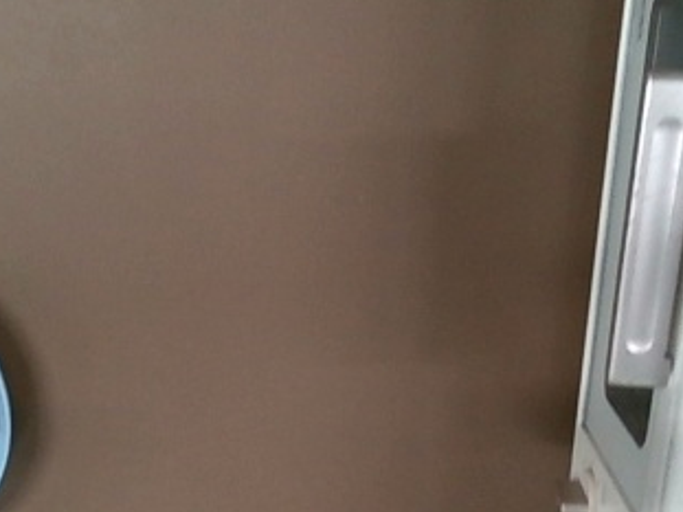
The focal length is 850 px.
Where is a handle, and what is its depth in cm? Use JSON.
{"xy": [675, 97], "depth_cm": 33.8}
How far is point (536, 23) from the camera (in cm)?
50.6
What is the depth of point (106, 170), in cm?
53.5
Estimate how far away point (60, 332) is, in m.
0.571
